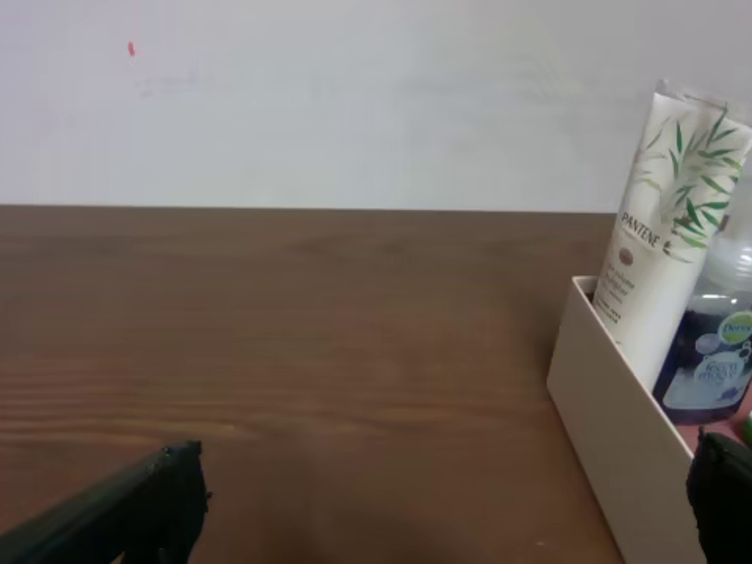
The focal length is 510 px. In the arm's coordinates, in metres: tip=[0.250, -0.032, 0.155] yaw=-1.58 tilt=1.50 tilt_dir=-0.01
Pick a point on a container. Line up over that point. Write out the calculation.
Container: at (607, 409)
Spot straight below the gripper: below the image
Offset right in the image: about 0.101 m
Offset up in the image: about 0.134 m
Image right, in the arm's axes = (cos(yaw), sin(yaw)) = (cos(-1.58), sin(-1.58)) = (-0.009, -1.000)
Image up, in the arm's axes = (-sin(yaw), cos(yaw)) = (1.000, -0.009)
Move = offset right * image right + offset up * image up = 0.101 * (-0.009, -1.000) + 0.134 * (1.000, -0.009) = (0.133, -0.102) m
New position = tip + move = (0.250, -0.032) + (0.133, -0.102) = (0.383, -0.134) m
Length of the move = sqrt(0.133^2 + (-0.102)^2) = 0.168 m
Already lined up (within 0.02 m)? 0.168 >= 0.02, so no
